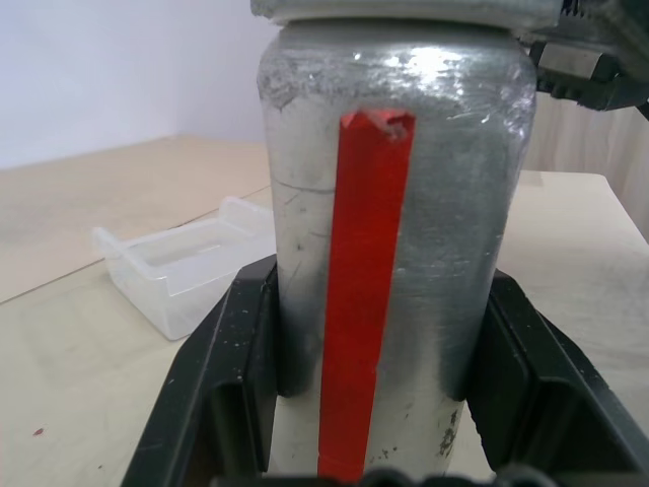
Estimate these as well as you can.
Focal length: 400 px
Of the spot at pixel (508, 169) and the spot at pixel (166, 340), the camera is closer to the spot at pixel (508, 169).
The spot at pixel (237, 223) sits 30 cm from the camera.
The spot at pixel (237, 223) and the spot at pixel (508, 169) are 25 cm apart.
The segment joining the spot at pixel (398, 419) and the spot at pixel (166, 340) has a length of 17 cm.
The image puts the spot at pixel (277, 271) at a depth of 8 cm.
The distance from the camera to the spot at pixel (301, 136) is 6 cm.
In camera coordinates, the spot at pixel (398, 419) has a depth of 7 cm.
